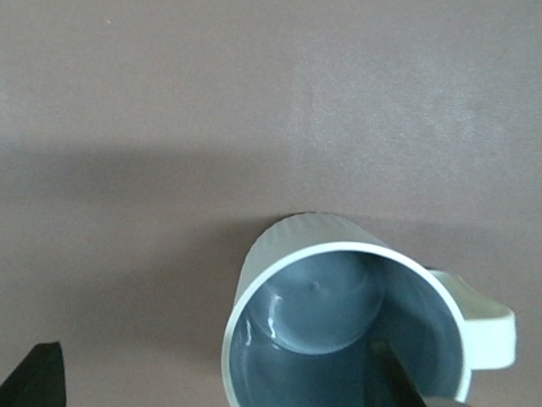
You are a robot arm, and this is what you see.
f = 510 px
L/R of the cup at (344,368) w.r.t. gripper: Right
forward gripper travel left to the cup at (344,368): 6.7 centimetres
